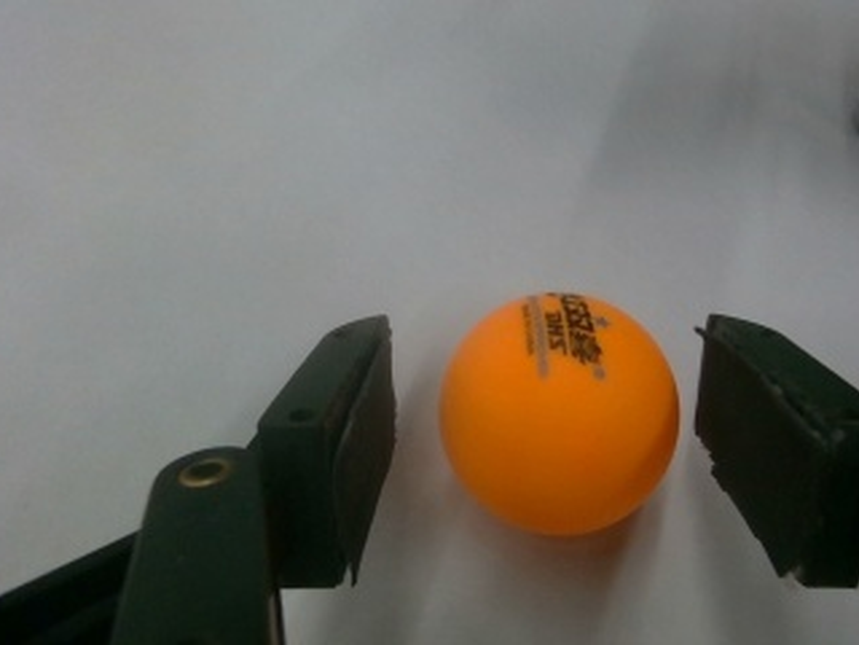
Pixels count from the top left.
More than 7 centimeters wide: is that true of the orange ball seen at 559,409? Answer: nope
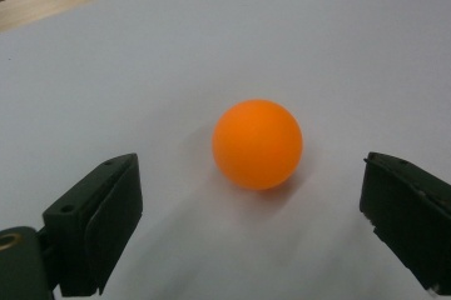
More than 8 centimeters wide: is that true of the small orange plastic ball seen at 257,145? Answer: nope
